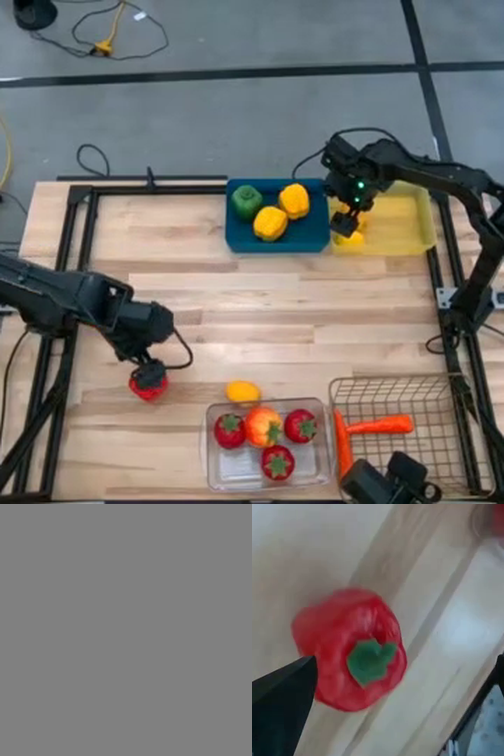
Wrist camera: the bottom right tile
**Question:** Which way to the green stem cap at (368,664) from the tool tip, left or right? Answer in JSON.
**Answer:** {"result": "left"}

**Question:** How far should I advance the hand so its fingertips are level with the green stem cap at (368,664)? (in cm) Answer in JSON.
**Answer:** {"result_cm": 3.7}

